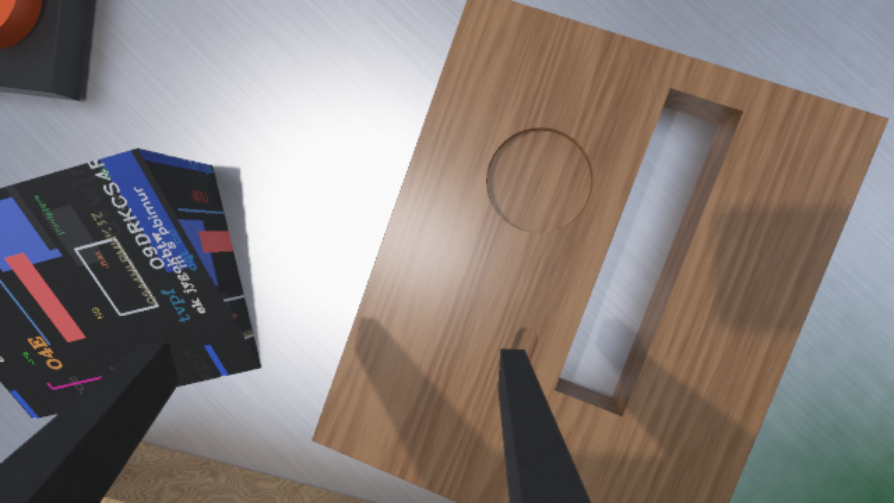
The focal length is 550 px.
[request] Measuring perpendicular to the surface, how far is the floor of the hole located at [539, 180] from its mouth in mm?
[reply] 6
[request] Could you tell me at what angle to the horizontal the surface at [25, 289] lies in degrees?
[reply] 28
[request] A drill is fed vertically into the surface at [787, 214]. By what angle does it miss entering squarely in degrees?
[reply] 0
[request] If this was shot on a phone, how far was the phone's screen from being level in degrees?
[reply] 8
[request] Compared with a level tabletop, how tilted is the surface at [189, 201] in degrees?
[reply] 90
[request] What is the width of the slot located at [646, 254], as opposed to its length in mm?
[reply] 25
